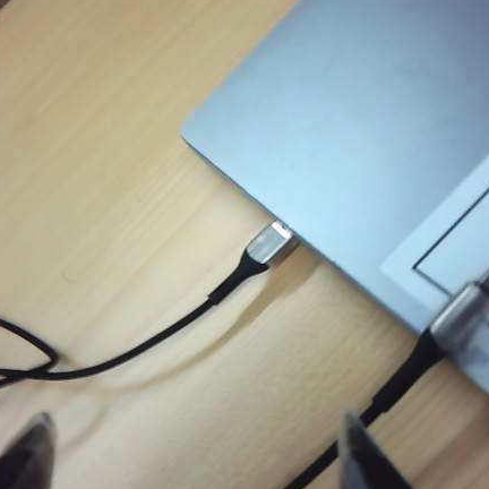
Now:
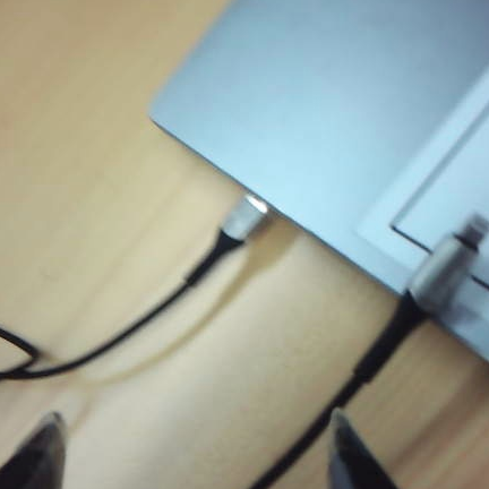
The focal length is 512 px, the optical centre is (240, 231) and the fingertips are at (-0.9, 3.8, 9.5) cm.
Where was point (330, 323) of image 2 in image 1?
[346, 351]
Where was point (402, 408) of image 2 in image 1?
[413, 437]
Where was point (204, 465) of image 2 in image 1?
[217, 478]
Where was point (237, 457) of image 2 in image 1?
[251, 473]
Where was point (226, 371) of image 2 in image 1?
[244, 389]
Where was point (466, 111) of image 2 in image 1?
[488, 170]
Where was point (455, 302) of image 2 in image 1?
[471, 344]
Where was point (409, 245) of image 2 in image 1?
[429, 286]
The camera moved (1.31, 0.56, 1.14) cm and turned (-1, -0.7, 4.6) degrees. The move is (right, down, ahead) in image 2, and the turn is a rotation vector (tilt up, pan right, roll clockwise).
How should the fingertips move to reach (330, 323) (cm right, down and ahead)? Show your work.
In image 1: (346, 351)
Lens distortion: small
With the camera's turn undone = (346, 351) rotated by (1, 0.7, -4.6) degrees = (361, 333)
Disparity in x = 361 − 330 = 31 px
Pixels from centre = 361 − 240 = 121 px
Depth = (focal length × move right − pixels from centre × move ahead) / disparity = (512 × 1.31 − 121 × 1.14) / 31 = (670.72 − 137.94) / 31 = 532.78 / 31 = 17.2 cm
Right of the camera = (x − centre x) × depth / focal length = (330 − 240) × 17.2 / 512 = 3.0 cm
Down from the camera = (y − centre y) × depth / focal length = (323 − 231) × 17.2 / 512 = 3.1 cm
From the fingertips = (right, down, depth) − fingertips = (3.0, 3.1, 17.2) − (-0.9, 3.8, 9.5) = (3.9, -0.7, 7.7) cm
If I closed now, would that point be between the fingertips? no
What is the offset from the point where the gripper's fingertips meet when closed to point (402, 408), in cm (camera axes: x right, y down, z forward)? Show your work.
In image 1: (413, 437)
Lens distortion: small
With the camera's turn undone = (413, 437) rotated by (1, 0.7, -4.6) degrees = (434, 413)
Disparity in x = 434 − 402 = 32 px
Pixels from centre = 434 − 240 = 194 px
Depth = (focal length × move right − pixels from centre × move ahead) / disparity = (512 × 1.31 − 194 × 1.14) / 32 = (670.72 − 221.16) / 32 = 449.56 / 32 = 14.0 cm
Right of the camera = (x − centre x) × depth / focal length = (402 − 240) × 14.0 / 512 = 4.4 cm
Down from the camera = (y − centre y) × depth / focal length = (408 − 231) × 14.0 / 512 = 4.8 cm
From the fingertips = (right, down, depth) − fingertips = (4.4, 4.8, 14.0) − (-0.9, 3.8, 9.5) = (5.3, 1.0, 4.5) cm
If I closed now, would that point be between the fingertips? no
